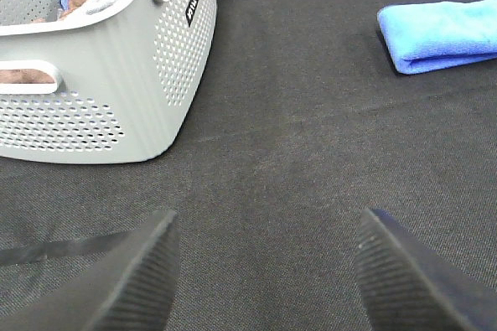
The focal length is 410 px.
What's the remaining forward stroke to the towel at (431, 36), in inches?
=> 15.8 inches
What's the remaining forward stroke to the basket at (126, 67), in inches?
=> 10.1 inches
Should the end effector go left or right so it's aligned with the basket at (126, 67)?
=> left
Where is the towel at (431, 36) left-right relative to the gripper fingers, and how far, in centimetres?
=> right: 20.3 centimetres
